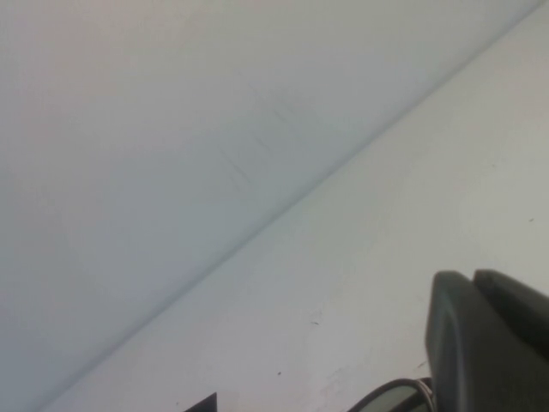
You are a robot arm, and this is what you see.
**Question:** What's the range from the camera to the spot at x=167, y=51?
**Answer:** About 0.697 meters

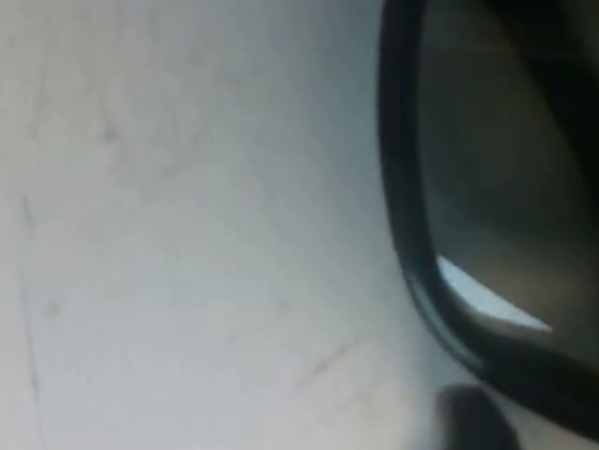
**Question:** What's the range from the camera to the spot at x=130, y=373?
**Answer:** About 0.141 meters

